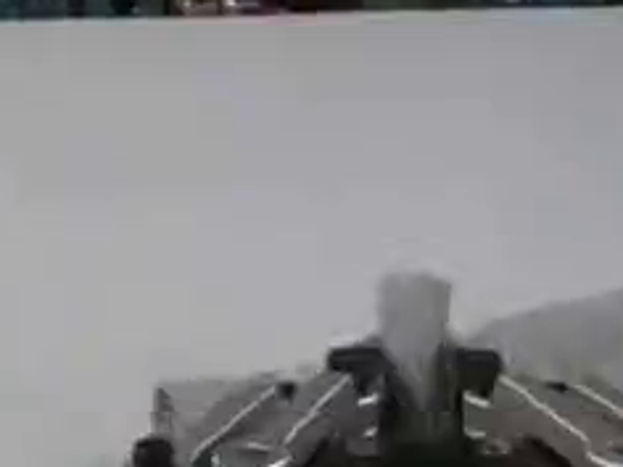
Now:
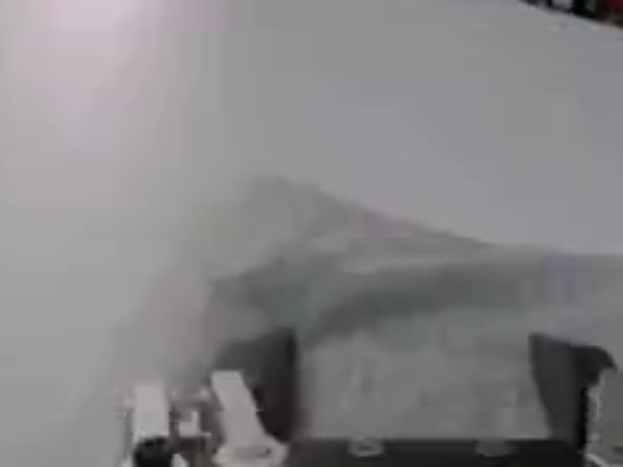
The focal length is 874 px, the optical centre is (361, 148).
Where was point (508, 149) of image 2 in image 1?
[143, 173]
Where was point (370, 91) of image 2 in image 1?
out of view
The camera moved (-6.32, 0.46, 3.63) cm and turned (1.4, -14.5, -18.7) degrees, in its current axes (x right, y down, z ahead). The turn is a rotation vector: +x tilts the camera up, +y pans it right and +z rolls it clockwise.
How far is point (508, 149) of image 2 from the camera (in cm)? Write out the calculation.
In image 1: (143, 173)
Lens distortion: small
Corrected for the turn = (143, 173) rotated by (-1.4, 14.5, 18.7) degrees = (365, 159)
Shift in x = 365 − 508 = -143 px
Pixels from centre = 365 − 361 = 4 px
Depth = (focal length × move right − pixels from centre × move ahead) / shift = (874 × (-6.32) − 4 × 3.63) / (-143) = (-5523.68 − 14.52) / (-143) = -5538.2 / (-143) = 38.7 cm
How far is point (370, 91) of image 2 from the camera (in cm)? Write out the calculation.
In image 1: out of view, so can't triangulate
Estimated depth ≈ 40.3 cm
